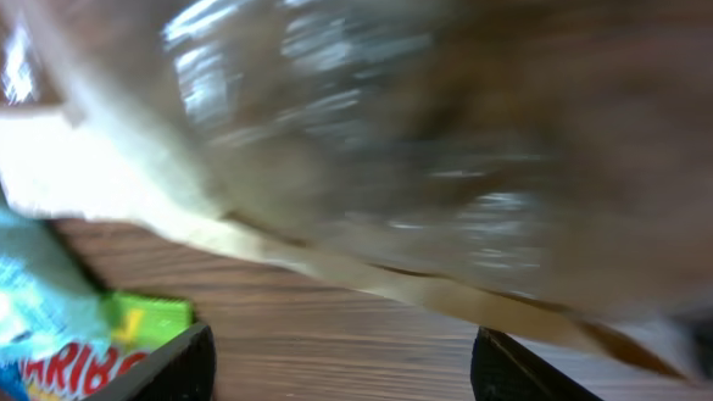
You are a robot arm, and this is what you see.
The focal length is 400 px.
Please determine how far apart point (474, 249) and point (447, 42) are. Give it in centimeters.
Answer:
5.7 cm.
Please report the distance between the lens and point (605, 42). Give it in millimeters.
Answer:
77 mm.
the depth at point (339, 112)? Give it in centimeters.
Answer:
10.0 cm.
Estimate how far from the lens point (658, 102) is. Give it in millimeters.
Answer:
81 mm.
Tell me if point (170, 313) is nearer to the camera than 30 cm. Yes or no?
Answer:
Yes.
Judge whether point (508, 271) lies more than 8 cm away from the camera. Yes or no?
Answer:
Yes.
